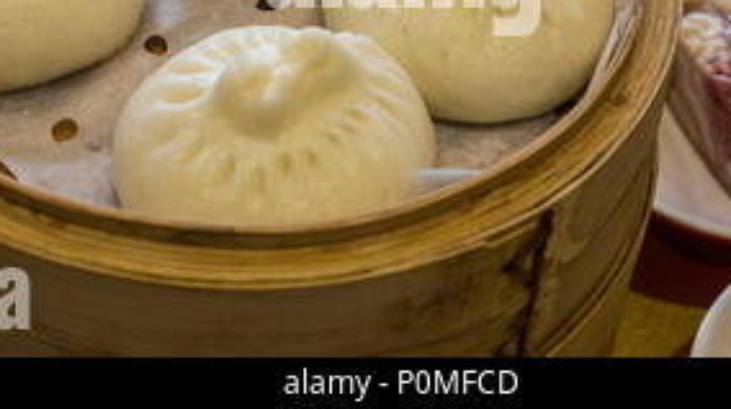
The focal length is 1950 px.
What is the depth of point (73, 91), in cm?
58.3
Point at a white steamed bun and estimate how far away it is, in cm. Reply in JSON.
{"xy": [271, 129], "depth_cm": 52.9}
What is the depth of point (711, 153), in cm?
71.2
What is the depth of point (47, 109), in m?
0.577
